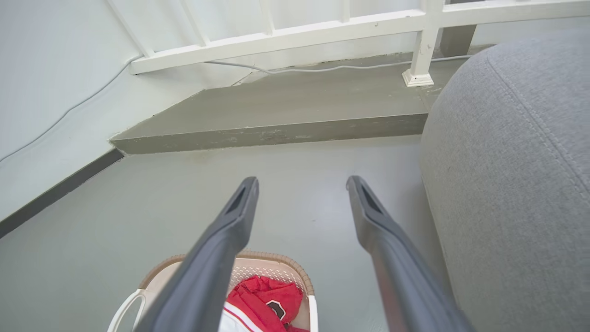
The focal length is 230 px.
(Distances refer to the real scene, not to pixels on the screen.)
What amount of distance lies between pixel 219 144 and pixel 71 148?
0.499m

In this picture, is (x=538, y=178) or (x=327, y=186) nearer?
(x=538, y=178)

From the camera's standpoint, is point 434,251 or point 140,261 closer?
point 434,251

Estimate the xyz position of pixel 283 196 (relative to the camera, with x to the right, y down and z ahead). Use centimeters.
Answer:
(-2.7, 8.2, 58.7)

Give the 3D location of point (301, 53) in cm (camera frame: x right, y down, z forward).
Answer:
(2.8, -42.5, 85.5)

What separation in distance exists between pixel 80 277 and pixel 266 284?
0.524m

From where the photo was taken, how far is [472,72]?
0.290 meters

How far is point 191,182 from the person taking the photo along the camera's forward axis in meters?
0.685

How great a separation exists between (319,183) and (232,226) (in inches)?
20.58

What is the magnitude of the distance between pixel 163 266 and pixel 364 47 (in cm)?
88.3

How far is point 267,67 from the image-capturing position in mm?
892

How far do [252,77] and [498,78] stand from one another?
2.591ft

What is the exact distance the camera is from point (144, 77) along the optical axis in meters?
0.747

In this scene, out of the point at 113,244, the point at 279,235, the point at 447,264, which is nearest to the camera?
the point at 447,264

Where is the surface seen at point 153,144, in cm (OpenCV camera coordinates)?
(-49.2, -7.2, 78.2)

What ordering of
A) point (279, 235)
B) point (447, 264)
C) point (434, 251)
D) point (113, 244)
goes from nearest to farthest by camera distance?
point (447, 264) < point (434, 251) < point (279, 235) < point (113, 244)

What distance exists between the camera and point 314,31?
0.575m

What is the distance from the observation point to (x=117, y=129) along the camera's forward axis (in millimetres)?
783

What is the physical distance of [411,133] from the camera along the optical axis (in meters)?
0.631

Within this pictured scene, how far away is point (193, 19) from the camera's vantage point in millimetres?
590

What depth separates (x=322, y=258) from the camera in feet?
1.537

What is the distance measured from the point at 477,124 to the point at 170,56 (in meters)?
0.770

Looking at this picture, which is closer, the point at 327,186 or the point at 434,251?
the point at 434,251
